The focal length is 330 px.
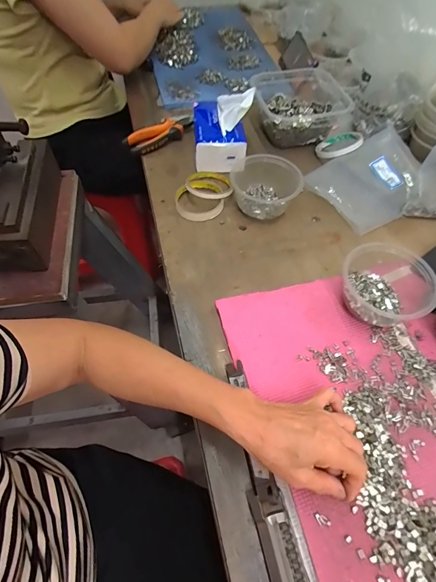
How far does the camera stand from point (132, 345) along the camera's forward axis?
1.173ft

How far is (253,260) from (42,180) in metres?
0.365

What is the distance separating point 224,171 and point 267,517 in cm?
52.9

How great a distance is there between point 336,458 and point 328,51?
37.96 inches

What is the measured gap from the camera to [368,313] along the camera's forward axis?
0.433m

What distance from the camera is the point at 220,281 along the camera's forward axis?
1.619ft

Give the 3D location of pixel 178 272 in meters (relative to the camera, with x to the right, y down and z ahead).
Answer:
(-0.060, -0.027, 0.500)

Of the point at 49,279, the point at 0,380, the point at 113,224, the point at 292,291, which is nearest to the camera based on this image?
the point at 0,380

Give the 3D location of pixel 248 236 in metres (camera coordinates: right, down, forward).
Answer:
(0.050, -0.089, 0.545)

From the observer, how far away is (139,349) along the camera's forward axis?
35.6 cm

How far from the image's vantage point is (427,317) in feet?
1.507

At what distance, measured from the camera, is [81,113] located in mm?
831

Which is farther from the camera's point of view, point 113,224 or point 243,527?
point 113,224

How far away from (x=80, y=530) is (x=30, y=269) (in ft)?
1.231

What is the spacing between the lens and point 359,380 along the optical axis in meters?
0.406

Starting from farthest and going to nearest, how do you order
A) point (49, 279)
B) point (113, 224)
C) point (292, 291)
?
1. point (113, 224)
2. point (49, 279)
3. point (292, 291)

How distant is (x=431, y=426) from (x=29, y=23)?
38.58 inches

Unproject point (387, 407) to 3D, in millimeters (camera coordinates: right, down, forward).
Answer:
(198, 136, 387)

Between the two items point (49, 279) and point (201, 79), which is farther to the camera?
point (201, 79)

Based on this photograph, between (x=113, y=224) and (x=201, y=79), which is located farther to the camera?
(x=113, y=224)

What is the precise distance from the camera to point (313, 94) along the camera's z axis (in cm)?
70.3

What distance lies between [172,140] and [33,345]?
502 mm

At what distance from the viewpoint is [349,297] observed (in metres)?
0.444
